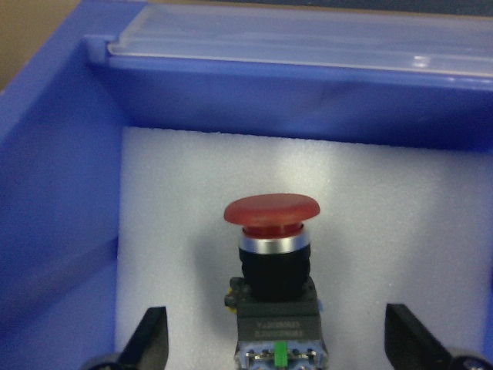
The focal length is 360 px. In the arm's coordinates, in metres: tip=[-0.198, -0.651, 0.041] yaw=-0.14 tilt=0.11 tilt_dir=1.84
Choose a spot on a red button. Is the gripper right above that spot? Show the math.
Red button: pixel (267, 216)
Spot straight below the gripper: (274, 314)
Error right in the image ≈ -0.002 m
Error up in the image ≈ 0.046 m
Image right, in the arm's axes = (cos(yaw), sin(yaw)) = (cos(-0.14), sin(-0.14)) = (0.990, -0.140)
Image up, in the arm's axes = (-sin(yaw), cos(yaw)) = (0.140, 0.990)
Move = error right × image right + error up × image up = -0.002 × (0.990, -0.140) + 0.046 × (0.140, 0.990) = (0.004, 0.046) m
New position = tip + move = (-0.198, -0.651) + (0.004, 0.046) = (-0.194, -0.605) m
Distance to move = √(0.004² + 0.046²) = 0.046 m
Lined up (within 0.02 m)? 0.046 ≥ 0.02, so no
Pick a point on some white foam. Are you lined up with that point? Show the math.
White foam: pixel (401, 233)
Spot straight below the gripper: (274, 314)
Error right in the image ≈ 0.060 m
Error up in the image ≈ 0.035 m
Image right, in the arm's axes = (cos(yaw), sin(yaw)) = (cos(-0.14), sin(-0.14)) = (0.990, -0.140)
Image up, in the arm's axes = (-sin(yaw), cos(yaw)) = (0.140, 0.990)
Move = error right × image right + error up × image up = 0.060 × (0.990, -0.140) + 0.035 × (0.140, 0.990) = (0.064, 0.026) m
New position = tip + move = (-0.198, -0.651) + (0.064, 0.026) = (-0.134, -0.625) m
Distance to move = √(0.064² + 0.026²) = 0.069 m
Lined up (within 0.02 m)? 0.069 ≥ 0.02, so no
